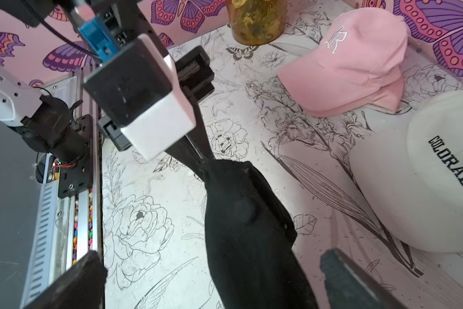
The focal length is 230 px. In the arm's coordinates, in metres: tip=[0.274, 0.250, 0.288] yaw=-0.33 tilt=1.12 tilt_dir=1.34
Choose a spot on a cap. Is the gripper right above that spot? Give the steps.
Cap: at (449, 173)
Spot straight below the gripper: (253, 302)
Gap right in the picture ≈ 0.263 m
Gap up in the picture ≈ 0.122 m
Picture right, in the arm's axes = (cos(yaw), sin(yaw)) = (cos(-0.33), sin(-0.33)) = (0.946, -0.324)
Picture up, in the arm's axes = (-sin(yaw), cos(yaw)) = (0.324, 0.946)
Move = gap right · picture right + gap up · picture up = 0.263 · (0.946, -0.324) + 0.122 · (0.324, 0.946) = (0.288, 0.030) m
New position = tip + move = (0.274, 0.250) + (0.288, 0.030) = (0.562, 0.280) m
Length of the move = √(0.288² + 0.030²) = 0.290 m
Lined up (within 0.02 m)? 0.290 ≥ 0.02, so no
